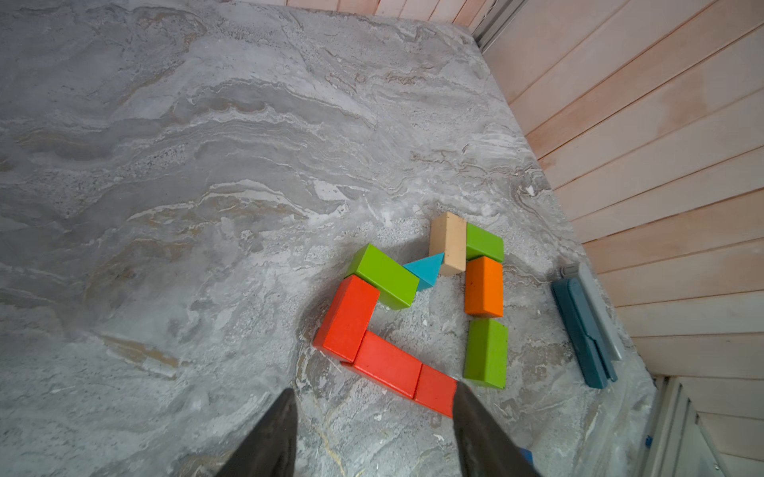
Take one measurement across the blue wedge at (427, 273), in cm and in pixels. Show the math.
Physical size ≈ 2.7 cm
Opposite edges: (423, 259), (432, 286)
Apparent size = √((432 - 423)² + (286 - 259)²) = 28 px
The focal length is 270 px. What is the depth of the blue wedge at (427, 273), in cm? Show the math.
Distance from the camera = focal length × physical size / apparent size = 270 × 2.7 / 28 = 26.0 cm
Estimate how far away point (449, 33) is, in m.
0.46
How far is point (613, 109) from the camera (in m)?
0.44
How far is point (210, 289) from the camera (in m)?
0.20
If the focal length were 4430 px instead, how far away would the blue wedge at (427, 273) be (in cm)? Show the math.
Distance from the camera = focal length × physical size / apparent size = 4430 × 2.7 / 28 = 427.2 cm
